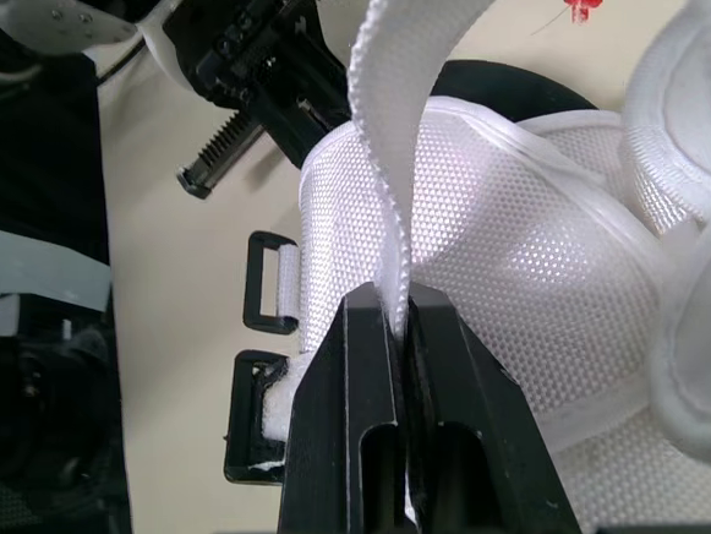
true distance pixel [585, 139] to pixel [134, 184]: 23.8 cm
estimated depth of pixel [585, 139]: 12.7 cm
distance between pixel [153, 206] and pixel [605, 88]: 21.8 cm
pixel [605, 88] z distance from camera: 14.9 cm
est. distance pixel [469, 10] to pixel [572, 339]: 6.5 cm
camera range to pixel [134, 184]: 27.2 cm
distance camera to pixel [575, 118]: 13.1 cm
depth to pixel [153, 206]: 25.7 cm
